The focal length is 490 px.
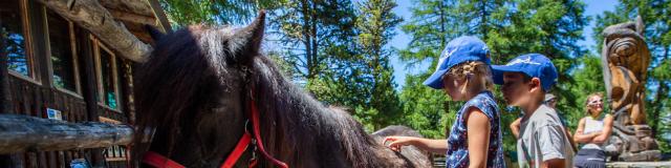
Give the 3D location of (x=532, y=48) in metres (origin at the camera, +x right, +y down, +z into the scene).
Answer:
(7.13, -1.27, 17.83)

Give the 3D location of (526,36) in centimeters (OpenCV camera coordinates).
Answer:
(701, -175, 1803)

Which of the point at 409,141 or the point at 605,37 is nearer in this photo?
the point at 409,141

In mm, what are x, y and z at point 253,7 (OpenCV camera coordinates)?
(-1182, -1092, 7066)

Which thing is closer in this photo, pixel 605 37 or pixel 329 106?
pixel 329 106

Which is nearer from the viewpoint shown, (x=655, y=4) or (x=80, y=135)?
(x=80, y=135)

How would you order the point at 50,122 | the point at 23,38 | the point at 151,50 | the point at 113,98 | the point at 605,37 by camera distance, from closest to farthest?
the point at 151,50
the point at 50,122
the point at 23,38
the point at 113,98
the point at 605,37

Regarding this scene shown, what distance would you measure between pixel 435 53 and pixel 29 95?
16133mm

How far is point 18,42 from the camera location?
13.5 feet

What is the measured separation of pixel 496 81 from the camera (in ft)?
9.17

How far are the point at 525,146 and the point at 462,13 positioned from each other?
55.3 ft

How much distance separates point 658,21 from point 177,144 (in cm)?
2430

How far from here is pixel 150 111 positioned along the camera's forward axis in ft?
5.44

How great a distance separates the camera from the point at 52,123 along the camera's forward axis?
2404 mm

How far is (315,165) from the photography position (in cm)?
212

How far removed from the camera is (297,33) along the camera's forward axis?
16.4 meters

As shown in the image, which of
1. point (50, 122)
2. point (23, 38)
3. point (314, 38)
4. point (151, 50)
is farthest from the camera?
point (314, 38)

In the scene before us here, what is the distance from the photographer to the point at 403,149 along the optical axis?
3.13 meters

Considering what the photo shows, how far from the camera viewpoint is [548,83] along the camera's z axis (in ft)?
8.47

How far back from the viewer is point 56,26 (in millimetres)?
5098

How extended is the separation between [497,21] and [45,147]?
17.9 metres

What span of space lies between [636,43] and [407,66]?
10.7m

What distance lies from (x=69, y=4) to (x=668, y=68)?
22.0m
